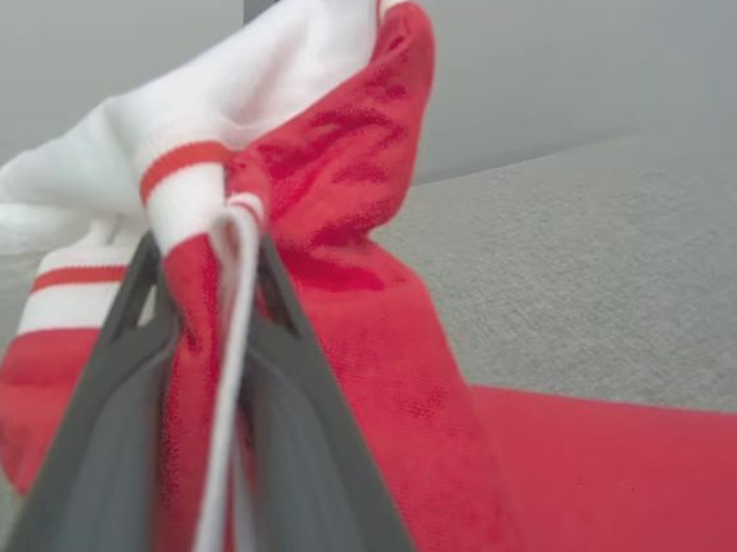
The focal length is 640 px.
1. From the viewpoint of this shot, is the surface at (593, 91) under 200 cm away?
(A) Yes
(B) No
A
2. Ranking the surface at (578, 540) and the surface at (479, 9) by distance from the camera, which comes out farther?
(A) the surface at (479, 9)
(B) the surface at (578, 540)
A
3. How far does the camera sit from the surface at (653, 77)?
(A) 77.4 cm
(B) 121.9 cm
(C) 31.3 cm
(D) 49.2 cm
A
4. What distance is the surface at (500, 35) from the camera at?
(A) 31.9 cm
(B) 63.3 cm
(C) 44.9 cm
B
5. Work out how far the surface at (532, 318) is from the camera's viewpoint.
(A) 29.3 cm
(B) 5.3 cm
(C) 16.6 cm
(D) 9.4 cm
A
6. distance from the surface at (578, 540) to the surface at (532, 318)?
(A) 7.1 cm
(B) 10.2 cm
B
7. What's the z-distance of the surface at (689, 386) from the camera?
(A) 27.4 cm
(B) 13.3 cm
A
8. How long would a straight line from the surface at (500, 35) to the surface at (479, 9) be?
(A) 2.1 cm
(B) 4.2 cm
B
